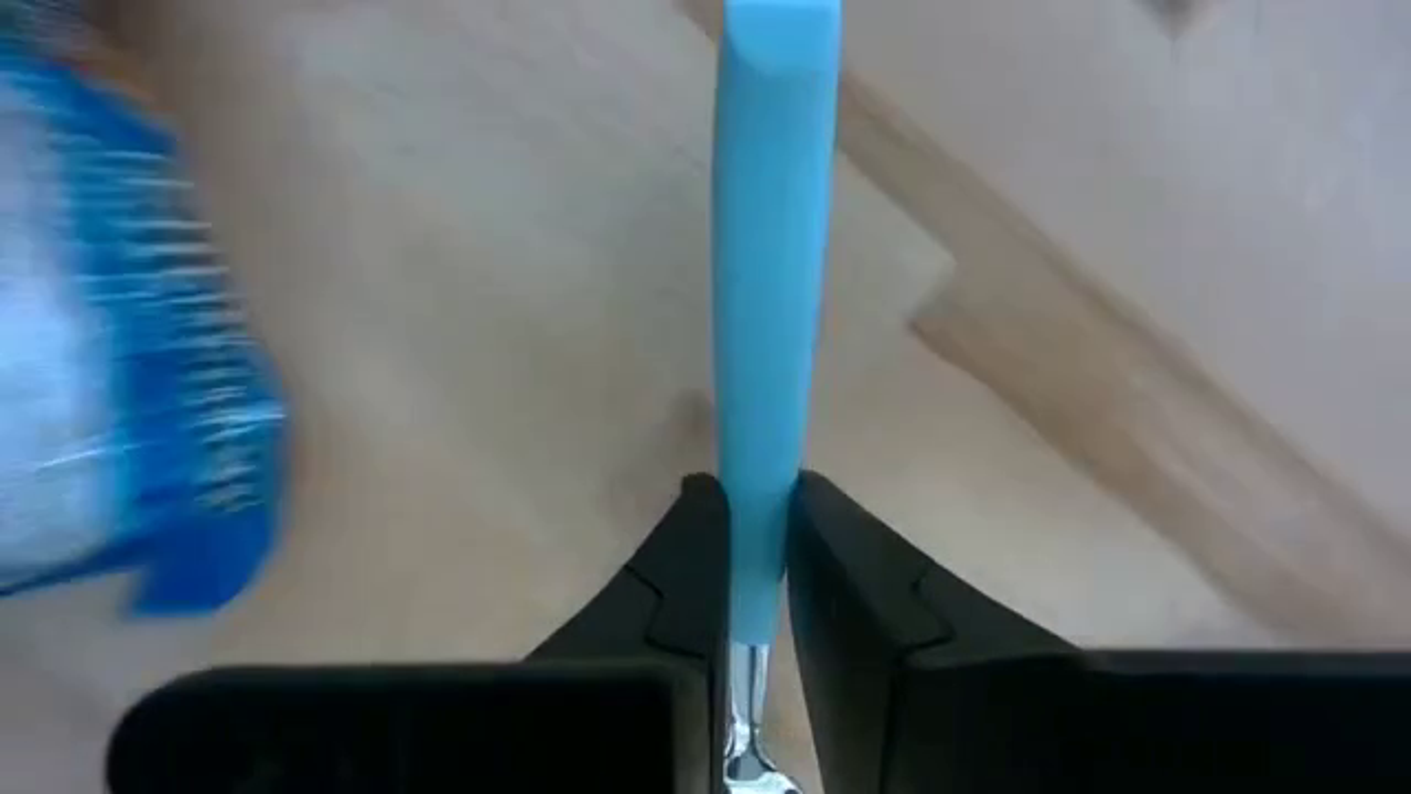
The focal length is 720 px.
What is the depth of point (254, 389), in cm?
11.8
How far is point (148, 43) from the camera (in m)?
0.121
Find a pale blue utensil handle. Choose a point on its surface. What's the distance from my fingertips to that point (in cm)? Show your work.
Where the fingertips would meet: at (772, 516), depth ≈ 10.9 cm
Pale blue utensil handle: at (777, 89), depth ≈ 8.2 cm
Ahead = object depth − fingertip depth = 8.2 − 10.9 = -2.7 cm
Right of the fingertips ≈ -0.2 cm
Down from the fingertips ≈ -5.3 cm
Total distance = √(ahead² + right² + down²) = √((-2.7)² + (-0.2)² + (-5.3)²) = 6.0 cm
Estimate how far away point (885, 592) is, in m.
0.072
